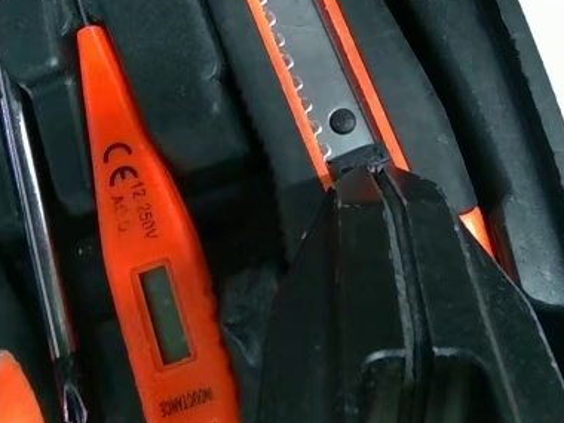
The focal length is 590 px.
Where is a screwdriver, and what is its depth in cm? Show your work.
Pixel: (156, 266)
Opposite edges: (101, 234), (188, 213)
Size in pixels = √((188 - 101)² + (234 - 213)²) = 89 px
True size ≈ 1.6 cm
Distance from the camera = focal length · true size / size in pixels = 590 · 1.6 / 89 = 10.6 cm
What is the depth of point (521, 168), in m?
0.101
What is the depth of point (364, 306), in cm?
6.2
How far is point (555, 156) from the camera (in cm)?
9.8
